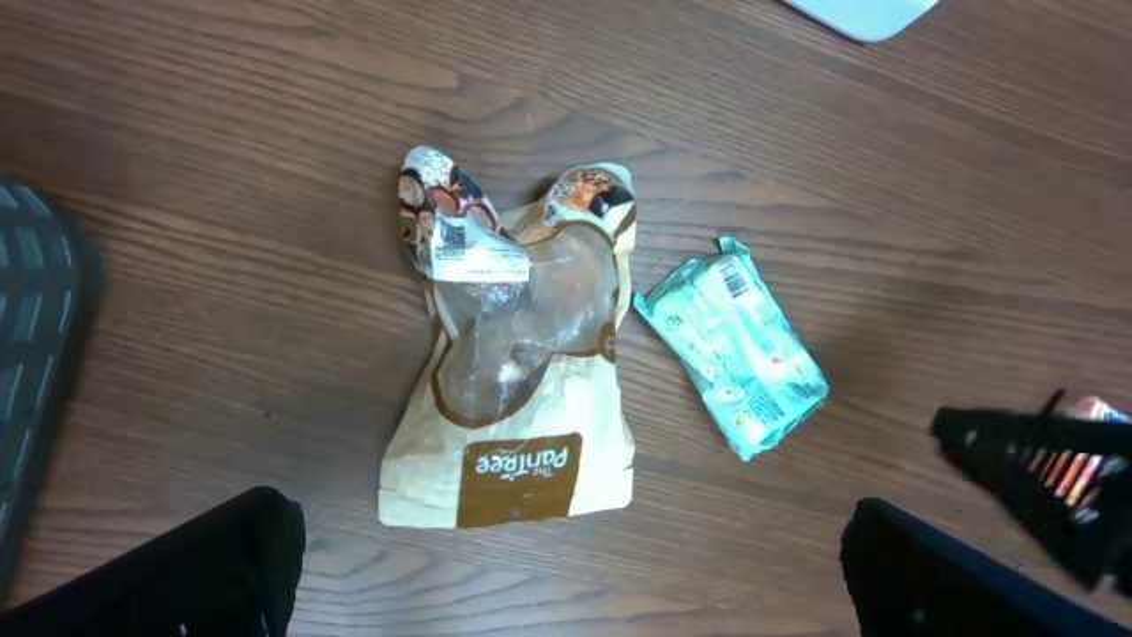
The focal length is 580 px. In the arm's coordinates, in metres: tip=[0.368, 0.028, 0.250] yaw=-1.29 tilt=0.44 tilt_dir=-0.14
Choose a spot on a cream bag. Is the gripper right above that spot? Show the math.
Cream bag: at (513, 407)
Where the gripper would land: (488, 360)
Offset right in the image ~ 0.014 m
Offset up in the image ~ -0.026 m
Image right, in the arm's axes = (cos(yaw), sin(yaw)) = (cos(-1.29), sin(-1.29)) = (0.277, -0.961)
Image up, in the arm's axes = (-sin(yaw), cos(yaw)) = (0.961, 0.277)
Move = offset right * image right + offset up * image up = 0.014 * (0.277, -0.961) + (-0.026) * (0.961, 0.277) = (-0.021, -0.021) m
Goal = tip + move = (0.368, 0.028) + (-0.021, -0.021) = (0.347, 0.007) m
Distance to move = sqrt((-0.021)**2 + (-0.021)**2) = 0.030 m
Lined up (within 0.02 m)? 0.030 >= 0.02, so no
